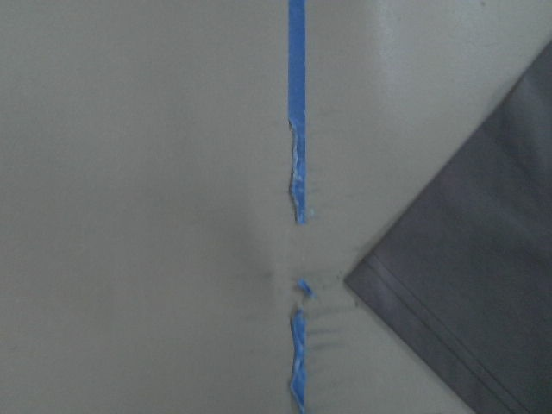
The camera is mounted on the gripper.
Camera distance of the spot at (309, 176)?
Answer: 22.7 centimeters
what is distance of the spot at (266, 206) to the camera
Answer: 22.2 centimeters
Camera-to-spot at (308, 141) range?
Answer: 22.9 centimeters
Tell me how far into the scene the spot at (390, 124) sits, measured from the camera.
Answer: 23.6 centimeters
